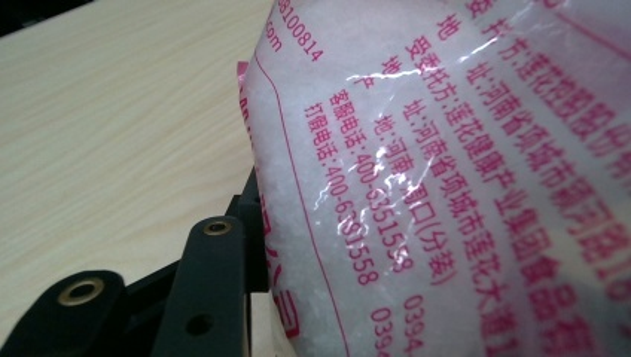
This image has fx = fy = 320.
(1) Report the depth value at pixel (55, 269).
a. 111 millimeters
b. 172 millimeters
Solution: b
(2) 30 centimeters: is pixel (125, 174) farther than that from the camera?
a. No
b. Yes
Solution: a
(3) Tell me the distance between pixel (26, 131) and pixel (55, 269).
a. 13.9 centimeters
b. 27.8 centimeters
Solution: a
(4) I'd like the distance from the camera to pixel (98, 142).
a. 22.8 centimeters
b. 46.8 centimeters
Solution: a
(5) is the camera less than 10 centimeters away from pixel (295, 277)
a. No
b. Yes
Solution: b
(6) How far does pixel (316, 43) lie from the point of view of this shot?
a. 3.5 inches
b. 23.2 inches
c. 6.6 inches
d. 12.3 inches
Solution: a
